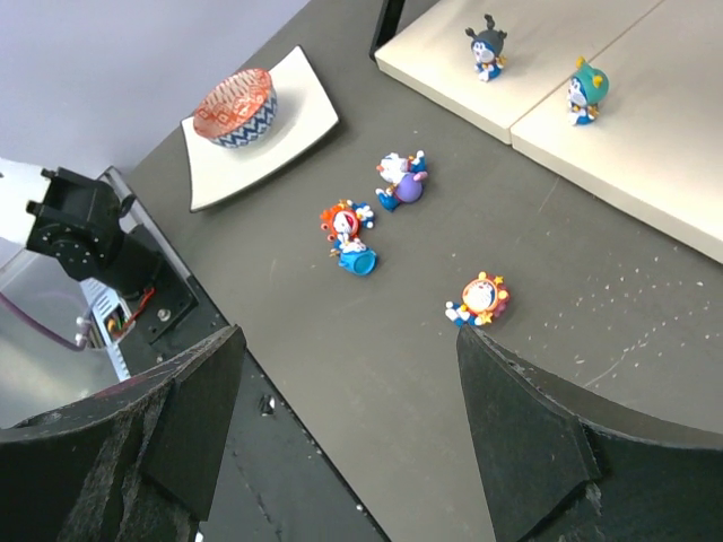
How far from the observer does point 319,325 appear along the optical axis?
16.13 inches

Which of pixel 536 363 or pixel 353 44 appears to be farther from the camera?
pixel 353 44

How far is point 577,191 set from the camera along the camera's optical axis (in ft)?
1.207

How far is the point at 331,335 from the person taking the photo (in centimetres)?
39.8

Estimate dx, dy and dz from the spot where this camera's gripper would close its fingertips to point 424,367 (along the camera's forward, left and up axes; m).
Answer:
(0.199, -0.053, -0.053)

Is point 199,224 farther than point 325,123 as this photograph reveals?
Yes

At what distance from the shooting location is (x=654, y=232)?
0.326 metres

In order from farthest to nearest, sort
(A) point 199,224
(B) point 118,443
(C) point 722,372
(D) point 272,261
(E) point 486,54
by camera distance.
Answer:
(A) point 199,224 → (D) point 272,261 → (E) point 486,54 → (C) point 722,372 → (B) point 118,443

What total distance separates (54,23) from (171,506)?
74.4 centimetres

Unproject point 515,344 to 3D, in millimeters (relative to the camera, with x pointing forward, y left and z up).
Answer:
(328, -115, -52)

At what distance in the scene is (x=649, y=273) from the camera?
12.34 inches

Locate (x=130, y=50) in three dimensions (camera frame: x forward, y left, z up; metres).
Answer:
(0.663, 0.350, 0.341)

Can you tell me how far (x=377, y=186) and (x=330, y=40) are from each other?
0.322m

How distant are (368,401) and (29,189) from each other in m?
0.364

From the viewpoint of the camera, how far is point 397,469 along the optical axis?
1.049 feet

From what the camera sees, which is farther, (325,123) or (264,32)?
(264,32)

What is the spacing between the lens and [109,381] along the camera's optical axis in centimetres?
48.2

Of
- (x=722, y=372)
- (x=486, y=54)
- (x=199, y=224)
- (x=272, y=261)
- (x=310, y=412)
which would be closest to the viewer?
(x=722, y=372)

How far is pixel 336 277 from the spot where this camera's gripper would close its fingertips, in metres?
0.282

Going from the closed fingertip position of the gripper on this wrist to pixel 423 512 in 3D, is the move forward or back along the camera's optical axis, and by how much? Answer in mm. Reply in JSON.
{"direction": "forward", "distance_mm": 150}

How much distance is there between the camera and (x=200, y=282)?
505 millimetres

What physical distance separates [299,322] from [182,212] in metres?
0.278

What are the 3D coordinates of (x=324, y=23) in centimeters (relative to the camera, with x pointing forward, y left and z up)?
(68.3, 5.7, 39.2)

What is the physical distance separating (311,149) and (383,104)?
102 mm

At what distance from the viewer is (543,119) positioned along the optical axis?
1.266 feet

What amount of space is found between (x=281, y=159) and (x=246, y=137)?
2.18 inches

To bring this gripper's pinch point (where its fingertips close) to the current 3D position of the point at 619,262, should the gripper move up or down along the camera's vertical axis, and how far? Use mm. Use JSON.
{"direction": "up", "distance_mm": 29}
